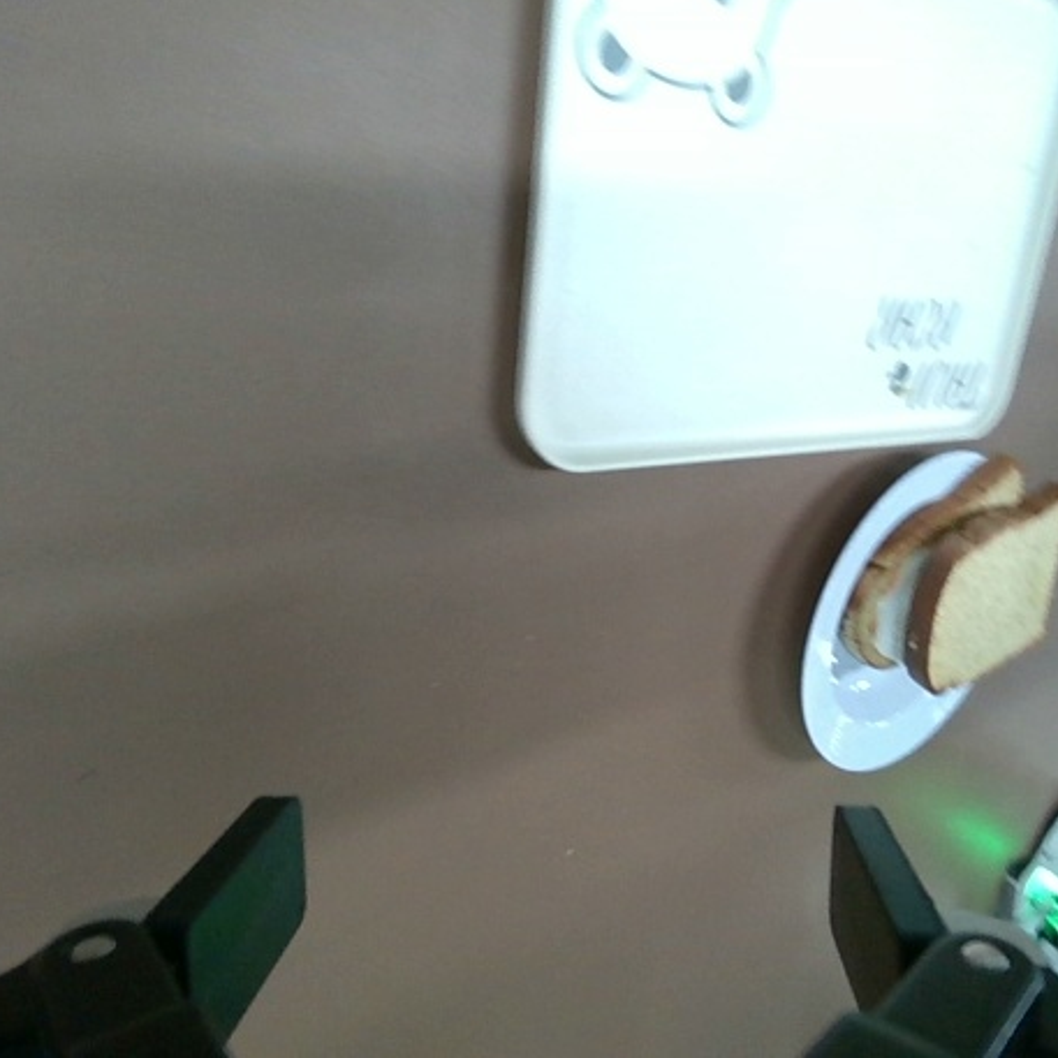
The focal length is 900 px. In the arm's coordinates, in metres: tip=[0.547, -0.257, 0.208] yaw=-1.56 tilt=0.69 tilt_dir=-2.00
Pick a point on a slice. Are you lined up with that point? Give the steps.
Slice: pixel (873, 628)
Where the gripper would land if it went straight down: (237, 519)
Error right in the picture ≈ 0.352 m
Error up in the picture ≈ -0.157 m
Picture right, in the arm's axes = (cos(yaw), sin(yaw)) = (cos(-1.56), sin(-1.56)) = (0.011, -1.000)
Picture up, in the arm's axes = (-sin(yaw), cos(yaw)) = (1.000, 0.011)
Move = error right × picture right + error up × picture up = 0.352 × (0.011, -1.000) + (-0.157) × (1.000, 0.011) = (-0.153, -0.354) m
Goal = tip + move = (0.547, -0.257) + (-0.153, -0.354) = (0.394, -0.611) m
Length of the move = √((-0.153)² + (-0.354)²) = 0.386 m
Lined up (within 0.02 m)? 0.386 ≥ 0.02, so no
